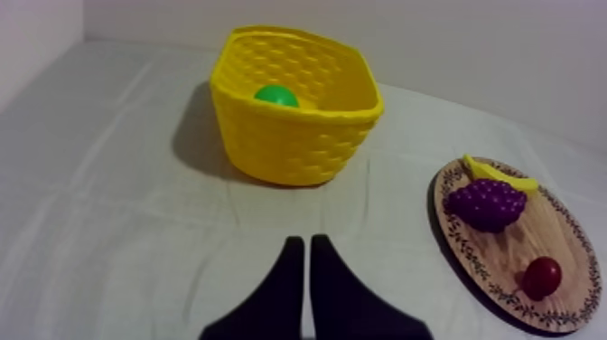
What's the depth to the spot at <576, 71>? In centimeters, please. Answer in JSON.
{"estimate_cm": 66.6}

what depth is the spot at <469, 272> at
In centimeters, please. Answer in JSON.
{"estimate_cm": 34.9}

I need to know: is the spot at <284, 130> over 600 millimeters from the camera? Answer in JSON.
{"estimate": false}

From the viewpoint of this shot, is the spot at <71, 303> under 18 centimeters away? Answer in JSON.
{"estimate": false}

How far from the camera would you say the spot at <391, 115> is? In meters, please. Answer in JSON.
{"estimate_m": 0.613}

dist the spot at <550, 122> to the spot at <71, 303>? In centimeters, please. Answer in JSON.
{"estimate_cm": 104.7}

